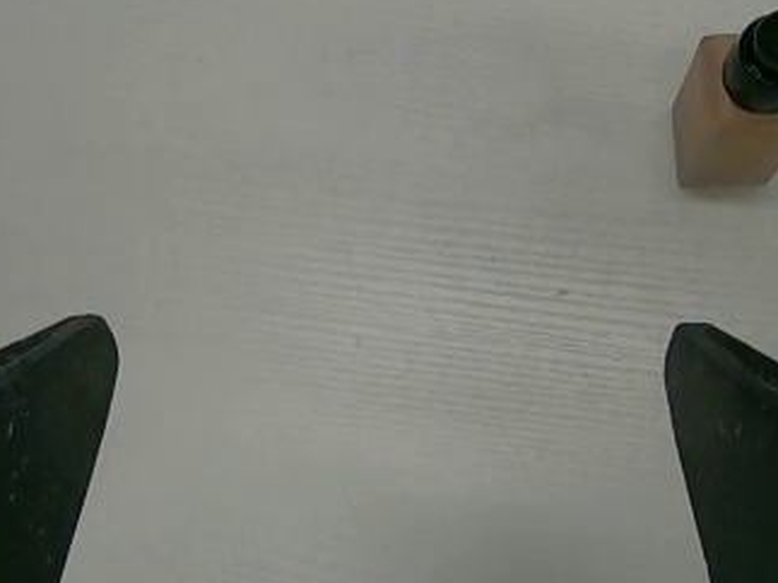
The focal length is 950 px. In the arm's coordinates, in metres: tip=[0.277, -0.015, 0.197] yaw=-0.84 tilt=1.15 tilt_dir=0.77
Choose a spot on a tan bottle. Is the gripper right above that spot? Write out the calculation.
Tan bottle: pixel (740, 109)
Where the gripper would land: (455, 418)
Gap right in the image ≈ 0.087 m
Gap up in the image ≈ 0.082 m
Image right, in the arm's axes = (cos(yaw), sin(yaw)) = (cos(-0.84), sin(-0.84)) = (0.667, -0.745)
Image up, in the arm's axes = (-sin(yaw), cos(yaw)) = (0.745, 0.667)
Move = gap right * image right + gap up * image up = 0.087 * (0.667, -0.745) + 0.082 * (0.745, 0.667) = (0.119, -0.010) m
Target = tip + move = (0.277, -0.015) + (0.119, -0.010) = (0.396, -0.025) m
Length of the move = sqrt(0.119^2 + (-0.010)^2) = 0.119 m
Lined up (within 0.02 m)? 0.119 >= 0.02, so no
